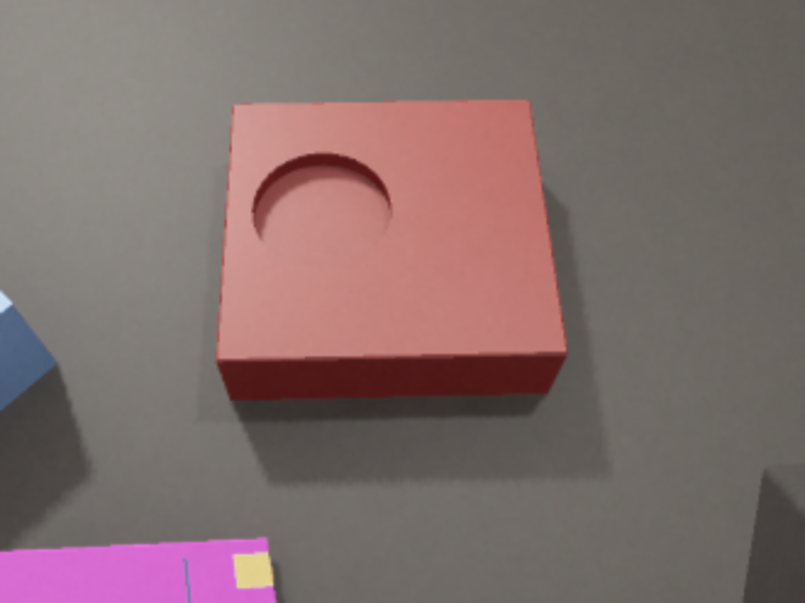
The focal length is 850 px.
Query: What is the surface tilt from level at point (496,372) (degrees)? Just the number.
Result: 90
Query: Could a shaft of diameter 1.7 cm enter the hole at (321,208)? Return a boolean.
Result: True
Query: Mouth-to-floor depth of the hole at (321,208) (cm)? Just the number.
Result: 0.5
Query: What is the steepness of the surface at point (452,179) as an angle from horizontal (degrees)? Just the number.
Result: 0
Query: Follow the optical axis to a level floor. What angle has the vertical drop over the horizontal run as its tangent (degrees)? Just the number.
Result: 62
